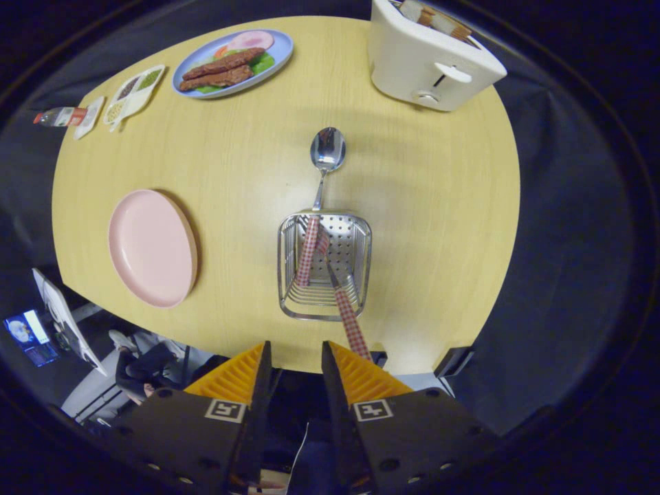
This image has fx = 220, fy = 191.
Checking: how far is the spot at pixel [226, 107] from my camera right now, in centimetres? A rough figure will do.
23 cm.
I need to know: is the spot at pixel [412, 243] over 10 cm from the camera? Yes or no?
Yes.
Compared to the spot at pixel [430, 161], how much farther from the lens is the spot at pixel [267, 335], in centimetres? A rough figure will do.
7 cm.
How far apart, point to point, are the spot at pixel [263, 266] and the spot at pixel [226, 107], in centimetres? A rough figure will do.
28 cm.
